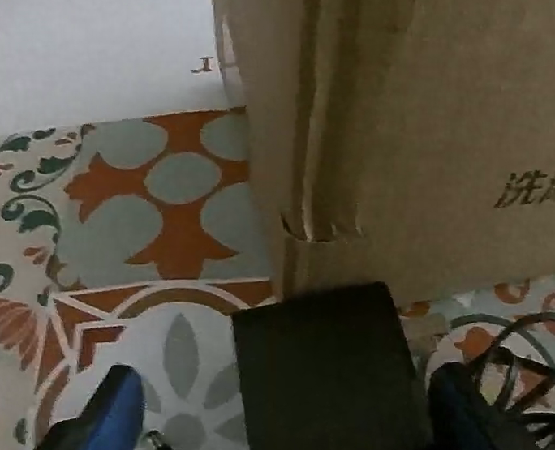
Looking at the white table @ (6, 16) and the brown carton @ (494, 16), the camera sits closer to the brown carton.
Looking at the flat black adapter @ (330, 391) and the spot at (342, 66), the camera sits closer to the spot at (342, 66).
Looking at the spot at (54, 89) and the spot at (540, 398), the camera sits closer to the spot at (540, 398).
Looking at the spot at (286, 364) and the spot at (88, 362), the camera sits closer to the spot at (286, 364).
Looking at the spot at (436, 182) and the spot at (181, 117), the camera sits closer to the spot at (436, 182).
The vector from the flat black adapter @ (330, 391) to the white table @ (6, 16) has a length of 0.35 m.
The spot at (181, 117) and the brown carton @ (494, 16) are 0.17 m apart.
